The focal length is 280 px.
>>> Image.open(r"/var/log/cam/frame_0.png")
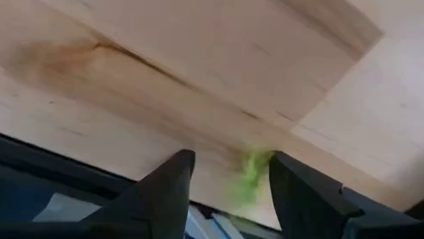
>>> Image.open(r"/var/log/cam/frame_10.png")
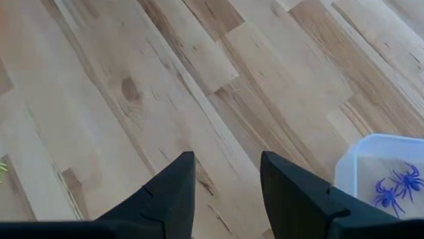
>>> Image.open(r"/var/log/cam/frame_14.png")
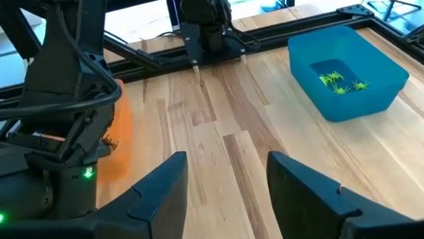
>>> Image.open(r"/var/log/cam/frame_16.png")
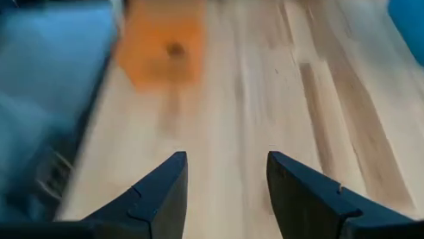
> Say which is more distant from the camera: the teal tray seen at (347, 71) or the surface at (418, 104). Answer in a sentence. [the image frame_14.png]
Between the surface at (418, 104) and the teal tray seen at (347, 71), the one that lies farther from the camera is the teal tray seen at (347, 71).
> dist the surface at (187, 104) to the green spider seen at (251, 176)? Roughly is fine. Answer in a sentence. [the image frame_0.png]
The surface at (187, 104) and the green spider seen at (251, 176) sit about 4 centimetres from each other.
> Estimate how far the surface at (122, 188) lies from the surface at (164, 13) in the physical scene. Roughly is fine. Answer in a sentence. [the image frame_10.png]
The 3D distance between the surface at (164, 13) and the surface at (122, 188) comes to 21 centimetres.
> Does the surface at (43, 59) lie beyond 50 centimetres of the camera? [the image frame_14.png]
no
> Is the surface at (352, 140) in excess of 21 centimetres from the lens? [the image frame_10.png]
yes
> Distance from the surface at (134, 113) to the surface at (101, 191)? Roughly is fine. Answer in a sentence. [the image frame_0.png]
The surface at (134, 113) lies at a distance from the surface at (101, 191) of about 4 centimetres.
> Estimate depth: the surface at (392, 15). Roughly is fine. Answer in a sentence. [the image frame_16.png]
The depth of the surface at (392, 15) is 48 centimetres.
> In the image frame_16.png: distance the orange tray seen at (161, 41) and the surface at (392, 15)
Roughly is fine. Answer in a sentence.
The real-world distance between the orange tray seen at (161, 41) and the surface at (392, 15) is approximately 41 centimetres.
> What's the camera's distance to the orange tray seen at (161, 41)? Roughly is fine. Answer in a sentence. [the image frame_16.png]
The orange tray seen at (161, 41) has a depth from the camera of 51 centimetres.
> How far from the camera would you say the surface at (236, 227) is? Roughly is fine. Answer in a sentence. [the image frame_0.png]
The scene depth at the surface at (236, 227) is 13 centimetres.
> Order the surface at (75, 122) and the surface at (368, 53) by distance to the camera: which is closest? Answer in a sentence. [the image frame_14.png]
Between the surface at (75, 122) and the surface at (368, 53), the lens is nearest to the surface at (75, 122).
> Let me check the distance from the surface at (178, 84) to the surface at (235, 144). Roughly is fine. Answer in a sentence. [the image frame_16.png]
The surface at (178, 84) and the surface at (235, 144) are 14 centimetres apart.
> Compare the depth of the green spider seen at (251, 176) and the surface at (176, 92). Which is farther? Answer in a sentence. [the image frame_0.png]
Checking the green spider seen at (251, 176) against the surface at (176, 92), the farther from the camera turns out to be the green spider seen at (251, 176).
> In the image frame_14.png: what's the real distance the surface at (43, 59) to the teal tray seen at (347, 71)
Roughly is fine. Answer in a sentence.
The actual distance between the surface at (43, 59) and the teal tray seen at (347, 71) is close to 51 centimetres.
